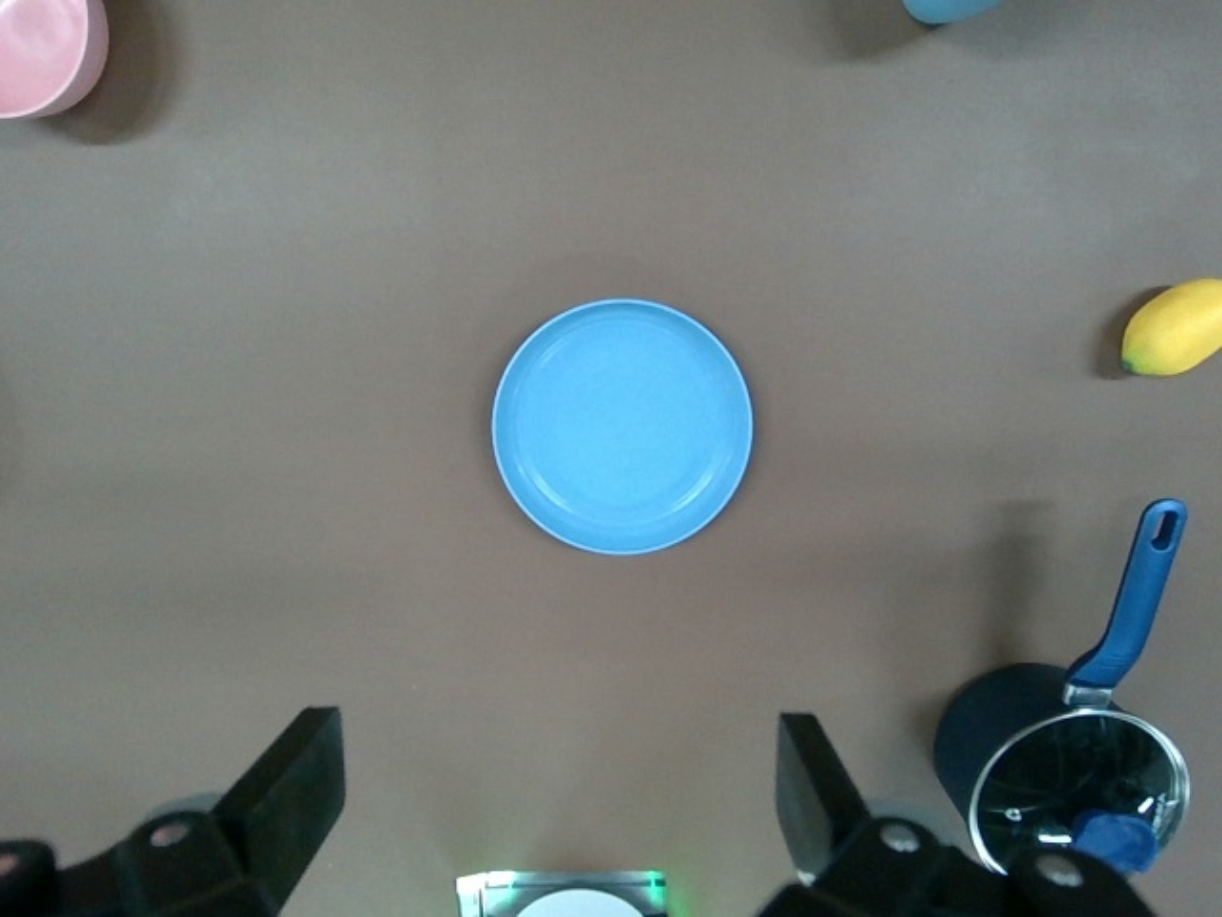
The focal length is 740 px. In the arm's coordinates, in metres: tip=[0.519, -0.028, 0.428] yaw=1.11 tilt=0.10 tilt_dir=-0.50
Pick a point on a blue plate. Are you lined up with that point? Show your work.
Blue plate: at (621, 411)
Spot straight below the gripper: (598, 422)
Offset right in the image ~ 0.017 m
Offset up in the image ~ 0.008 m
Image right, in the arm's axes = (cos(yaw), sin(yaw)) = (cos(1.11), sin(1.11)) = (0.445, 0.896)
Image up, in the arm's axes = (-sin(yaw), cos(yaw)) = (-0.896, 0.445)
Move = offset right * image right + offset up * image up = 0.017 * (0.445, 0.896) + 0.008 * (-0.896, 0.445) = (0.000, 0.019) m
Target = tip + move = (0.519, -0.028) + (0.000, 0.019) = (0.519, -0.009) m
Distance to move = sqrt(0.000**2 + 0.019**2) = 0.019 m
Lined up (within 0.02 m)? 0.019 < 0.02, so yes
